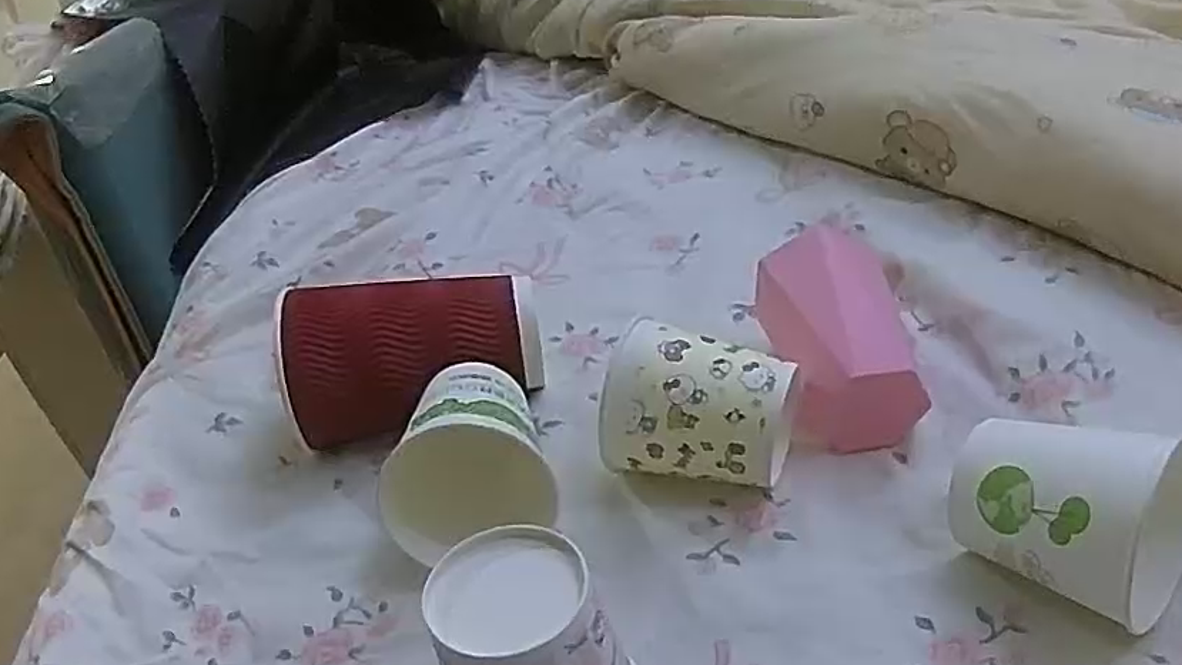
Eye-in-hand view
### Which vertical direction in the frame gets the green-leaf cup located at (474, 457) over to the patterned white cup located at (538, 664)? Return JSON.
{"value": "down"}

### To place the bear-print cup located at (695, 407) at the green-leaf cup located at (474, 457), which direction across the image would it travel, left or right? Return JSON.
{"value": "left"}

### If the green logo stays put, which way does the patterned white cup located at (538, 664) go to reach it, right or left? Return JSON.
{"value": "right"}

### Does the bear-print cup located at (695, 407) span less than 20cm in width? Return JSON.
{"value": true}

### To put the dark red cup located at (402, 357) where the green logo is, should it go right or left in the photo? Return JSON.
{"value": "right"}

